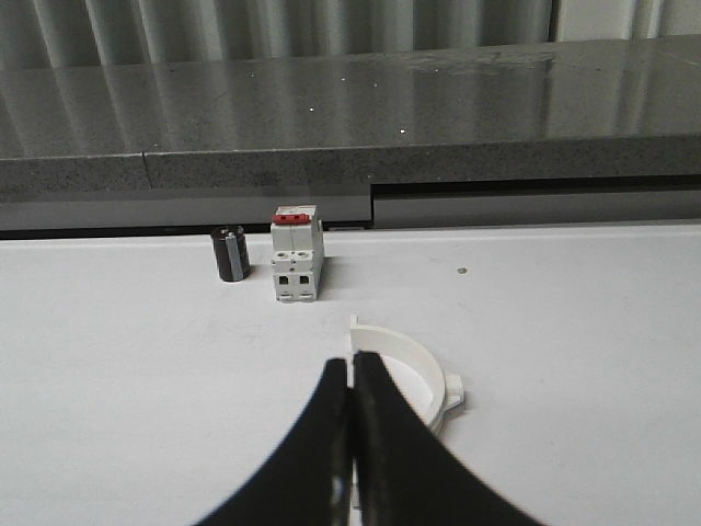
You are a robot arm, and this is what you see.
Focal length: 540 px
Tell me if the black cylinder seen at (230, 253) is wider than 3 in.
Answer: No.
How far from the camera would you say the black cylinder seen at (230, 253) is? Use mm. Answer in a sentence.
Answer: The depth of the black cylinder seen at (230, 253) is 493 mm.
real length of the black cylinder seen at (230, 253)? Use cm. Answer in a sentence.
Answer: The physical length of the black cylinder seen at (230, 253) comes to roughly 5.3 cm.
